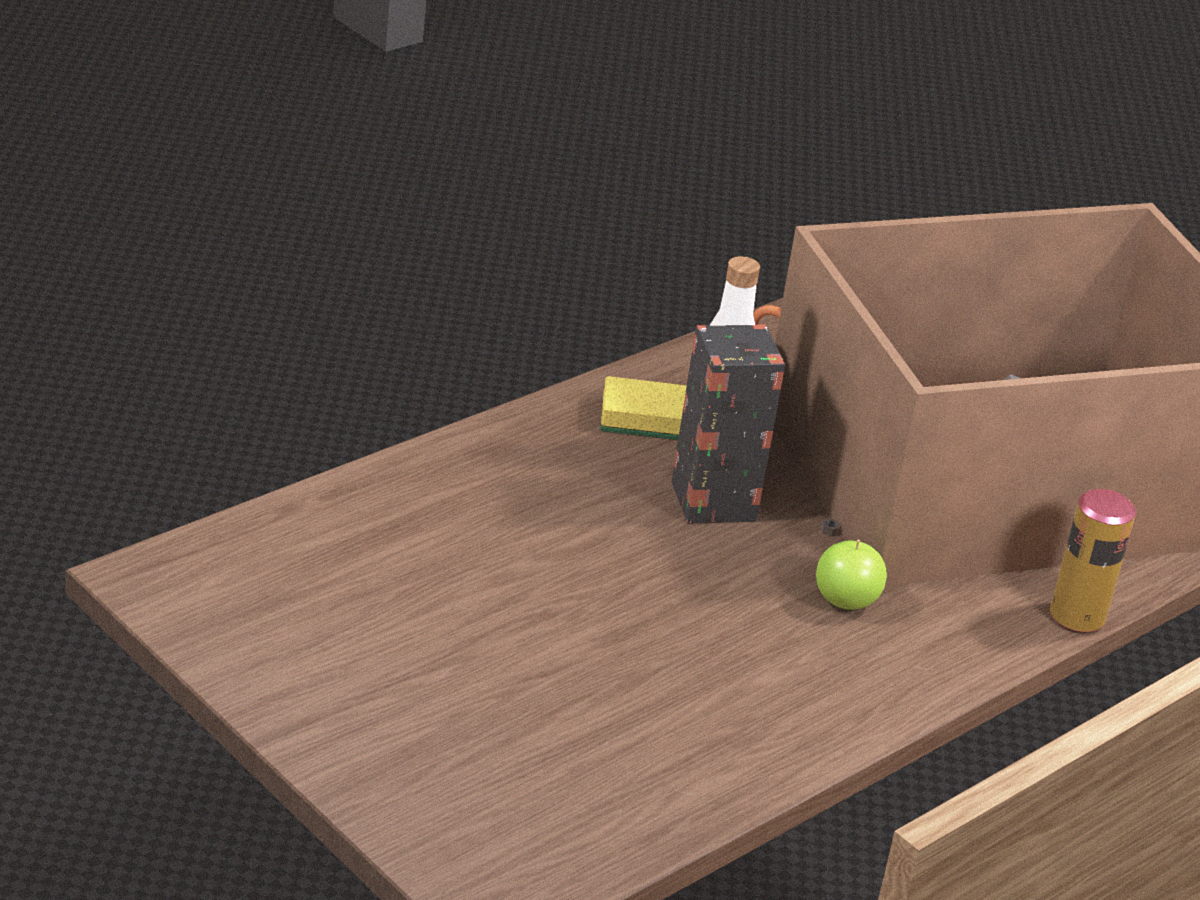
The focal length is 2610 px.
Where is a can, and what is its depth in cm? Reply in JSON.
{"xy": [1092, 560], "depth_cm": 239.7}
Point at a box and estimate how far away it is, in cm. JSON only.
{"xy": [727, 423], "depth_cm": 245.9}
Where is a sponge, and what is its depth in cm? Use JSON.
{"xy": [642, 408], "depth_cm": 262.5}
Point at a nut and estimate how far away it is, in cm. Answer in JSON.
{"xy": [830, 527], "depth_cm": 252.8}
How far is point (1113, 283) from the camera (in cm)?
273.5
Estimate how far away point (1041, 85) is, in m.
5.457
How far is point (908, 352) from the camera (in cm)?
270.2
